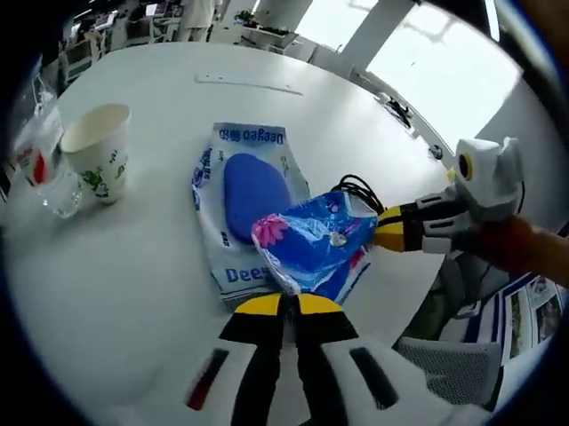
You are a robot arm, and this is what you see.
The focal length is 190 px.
Compute the depth of the surface at (296, 107) in camera coordinates.
Answer: Roughly 38.2 cm.
In this picture, how far from the camera is the surface at (304, 288)?
Answer: Roughly 12.7 cm.
What depth would a depth sensor at the camera report for the surface at (387, 204)?
Answer: Roughly 32.4 cm.
Going by depth from the camera, is the surface at (194, 124) the nearer one relative to the surface at (405, 103)?
Answer: Yes.
